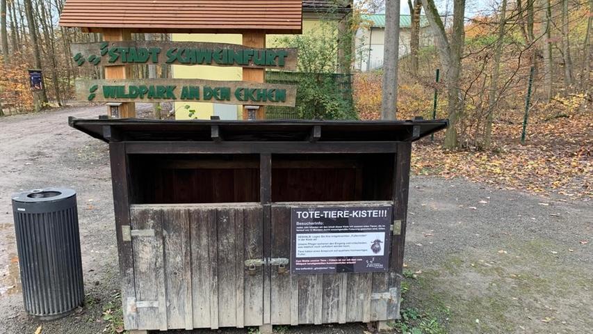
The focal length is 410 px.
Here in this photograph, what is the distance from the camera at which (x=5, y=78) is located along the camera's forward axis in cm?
2097

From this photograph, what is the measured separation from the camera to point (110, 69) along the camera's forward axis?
14.0 feet

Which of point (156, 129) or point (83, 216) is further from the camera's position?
point (83, 216)

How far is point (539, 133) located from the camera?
13070 mm

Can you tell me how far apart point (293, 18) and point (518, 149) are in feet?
30.4

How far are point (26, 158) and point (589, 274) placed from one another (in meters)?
12.0

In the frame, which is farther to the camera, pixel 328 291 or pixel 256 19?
pixel 256 19

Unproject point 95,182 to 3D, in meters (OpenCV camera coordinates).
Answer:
(-4.28, 0.33, 8.66)

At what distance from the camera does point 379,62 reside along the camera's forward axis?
3288cm

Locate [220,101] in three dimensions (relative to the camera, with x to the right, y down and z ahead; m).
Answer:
(-0.81, -0.69, 4.34)

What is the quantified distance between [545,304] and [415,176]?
5.48 metres

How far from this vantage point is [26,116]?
1914 cm

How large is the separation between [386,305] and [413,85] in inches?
581

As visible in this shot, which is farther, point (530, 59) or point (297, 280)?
point (530, 59)

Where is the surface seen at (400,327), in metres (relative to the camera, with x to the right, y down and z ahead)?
(0.93, 1.43, 3.64)

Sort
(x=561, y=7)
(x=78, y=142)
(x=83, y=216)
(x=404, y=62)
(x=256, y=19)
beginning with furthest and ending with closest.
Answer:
(x=404, y=62) → (x=561, y=7) → (x=78, y=142) → (x=83, y=216) → (x=256, y=19)

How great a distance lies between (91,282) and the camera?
4418 millimetres

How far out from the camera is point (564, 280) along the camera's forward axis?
15.1ft

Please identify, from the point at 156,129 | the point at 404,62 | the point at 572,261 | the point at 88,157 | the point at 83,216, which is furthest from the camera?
the point at 404,62

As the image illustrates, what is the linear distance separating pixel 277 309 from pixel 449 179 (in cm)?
674

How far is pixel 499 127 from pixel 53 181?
1310cm

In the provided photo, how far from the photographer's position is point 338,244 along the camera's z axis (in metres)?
3.39

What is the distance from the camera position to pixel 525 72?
37.9 feet
